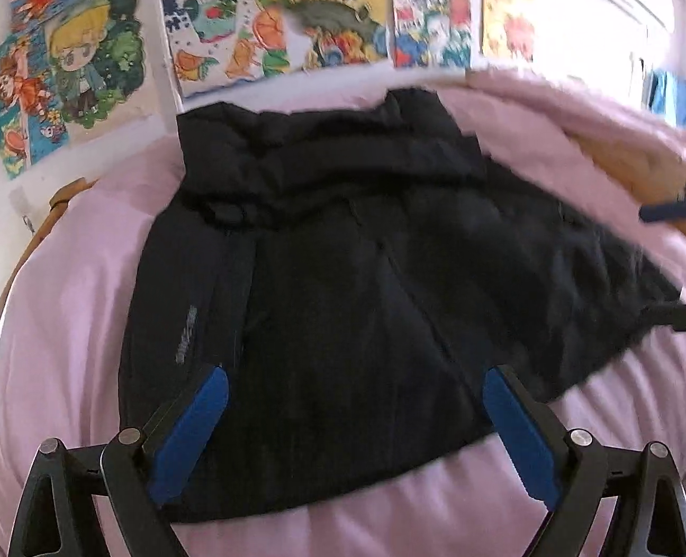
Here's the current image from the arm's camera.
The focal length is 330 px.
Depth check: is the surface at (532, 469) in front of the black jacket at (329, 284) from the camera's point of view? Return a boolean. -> True
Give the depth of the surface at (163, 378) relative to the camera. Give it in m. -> 0.172 m
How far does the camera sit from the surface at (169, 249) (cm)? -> 27.5 cm
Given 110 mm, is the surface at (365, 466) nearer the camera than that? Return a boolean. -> False
